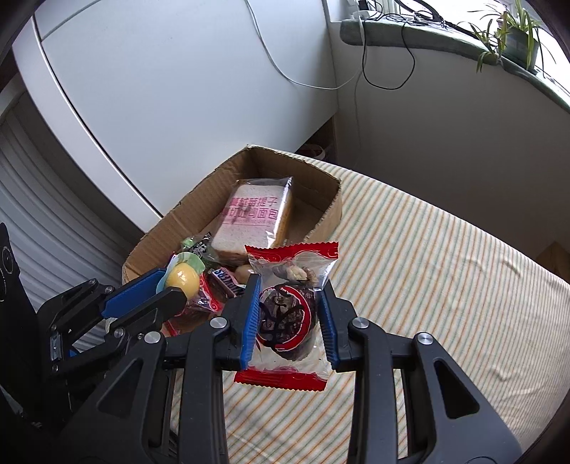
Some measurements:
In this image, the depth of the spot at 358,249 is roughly 247 mm.
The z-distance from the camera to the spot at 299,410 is 158 mm.
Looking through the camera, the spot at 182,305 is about 118 mm away.
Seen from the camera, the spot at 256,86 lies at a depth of 375 mm.
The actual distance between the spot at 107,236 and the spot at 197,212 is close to 275 mm.
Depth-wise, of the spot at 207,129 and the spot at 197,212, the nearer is the spot at 197,212.
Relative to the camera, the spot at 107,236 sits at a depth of 361 mm.
